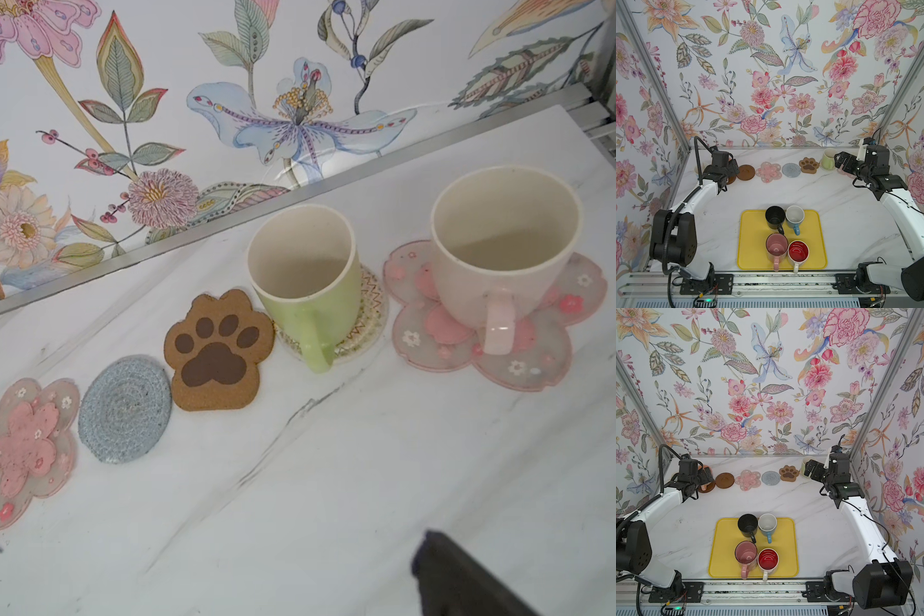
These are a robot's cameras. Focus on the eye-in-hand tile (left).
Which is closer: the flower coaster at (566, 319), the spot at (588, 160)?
the flower coaster at (566, 319)

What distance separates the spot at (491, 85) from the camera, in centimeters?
50.5 cm

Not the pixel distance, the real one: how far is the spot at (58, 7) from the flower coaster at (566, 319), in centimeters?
46.9 cm

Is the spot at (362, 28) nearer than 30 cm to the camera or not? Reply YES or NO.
NO

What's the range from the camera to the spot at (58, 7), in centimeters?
32.8 cm

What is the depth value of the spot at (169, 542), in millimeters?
353 mm

